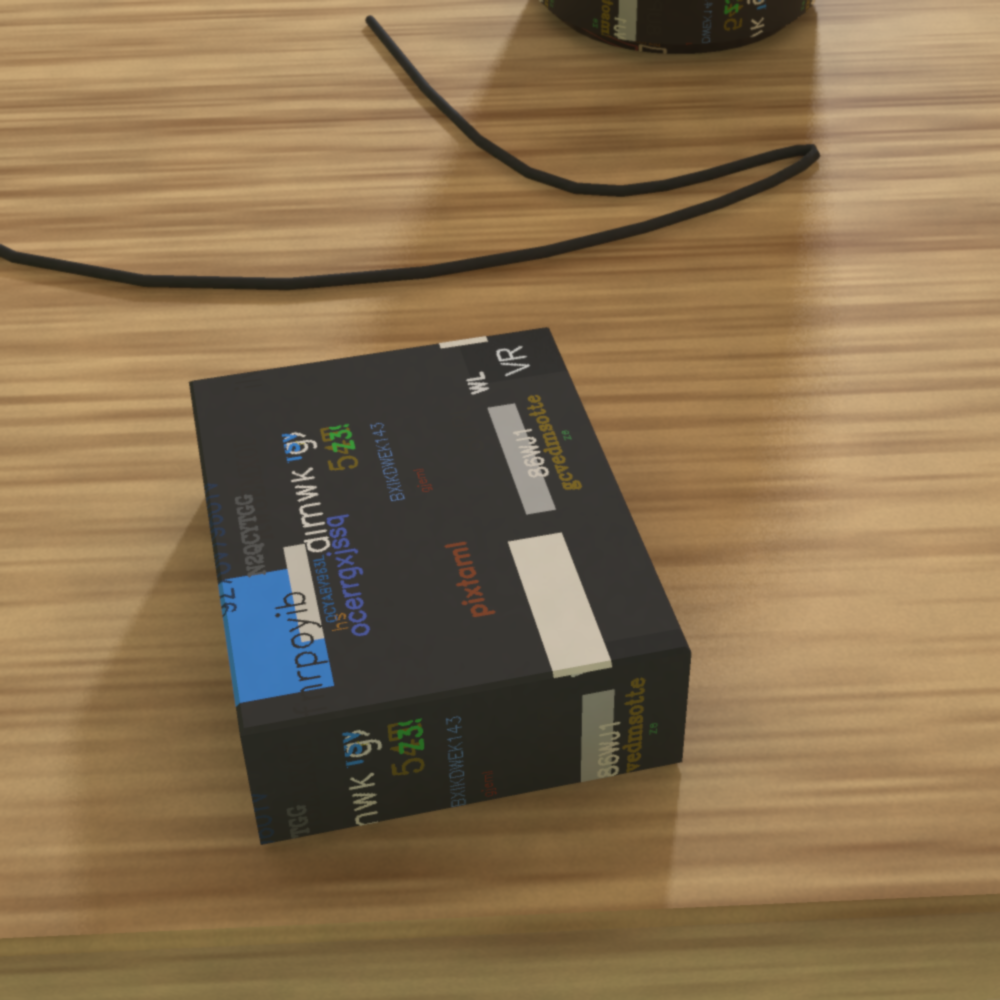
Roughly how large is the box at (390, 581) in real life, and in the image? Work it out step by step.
Physical size ≈ 7.3 cm
Edges: (222, 613), (639, 534)
Size in the image = √((639 - 222)² + (613 - 534)²) = 424 px
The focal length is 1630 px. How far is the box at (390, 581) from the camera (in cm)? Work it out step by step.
Depth = focal length × physical size / size in the image = 1630 × 7.3 / 424 = 28.1 cm
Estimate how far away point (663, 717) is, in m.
0.27
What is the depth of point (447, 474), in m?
0.30
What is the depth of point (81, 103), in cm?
46.8
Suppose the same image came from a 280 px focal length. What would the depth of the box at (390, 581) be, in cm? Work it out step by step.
Depth = focal length × physical size / size in the image = 280 × 7.3 / 424 = 4.8 cm
